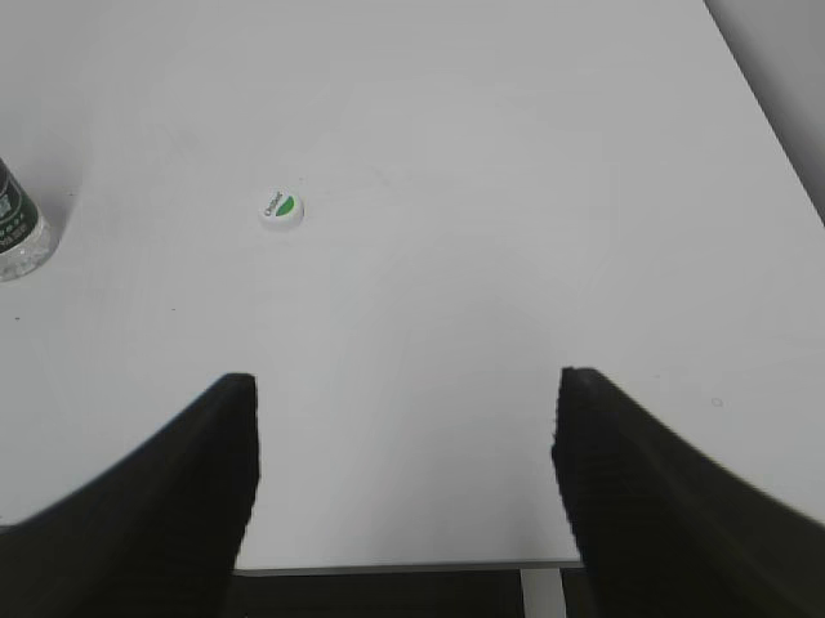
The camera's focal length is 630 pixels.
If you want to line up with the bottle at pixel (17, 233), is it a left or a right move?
left
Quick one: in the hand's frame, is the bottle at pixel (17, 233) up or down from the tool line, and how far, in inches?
down: 2.6 in
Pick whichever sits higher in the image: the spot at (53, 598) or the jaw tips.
the jaw tips
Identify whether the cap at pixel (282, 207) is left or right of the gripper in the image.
left
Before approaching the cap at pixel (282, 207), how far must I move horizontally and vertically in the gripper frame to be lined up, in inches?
left: 3.4 in, down: 2.6 in
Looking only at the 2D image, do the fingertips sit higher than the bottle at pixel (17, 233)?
no
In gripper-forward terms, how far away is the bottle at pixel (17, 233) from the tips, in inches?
11.7 in
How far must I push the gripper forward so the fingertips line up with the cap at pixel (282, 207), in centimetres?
34.4 cm
